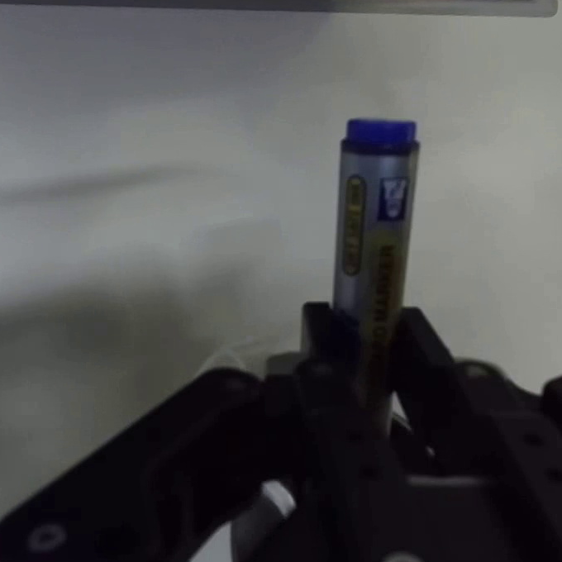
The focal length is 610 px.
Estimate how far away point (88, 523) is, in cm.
8.4
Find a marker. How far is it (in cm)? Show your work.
Position in the image: (379, 145)
Edges: (335, 271), (404, 278)
Apparent size = sqrt((404 - 335)^2 + (278 - 271)^2) = 69 px
Physical size ≈ 1.8 cm
Distance from the camera = focal length * physical size / apparent size = 610 * 1.8 / 69 = 15.9 cm
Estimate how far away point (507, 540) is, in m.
0.085
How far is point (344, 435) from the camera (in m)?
0.098
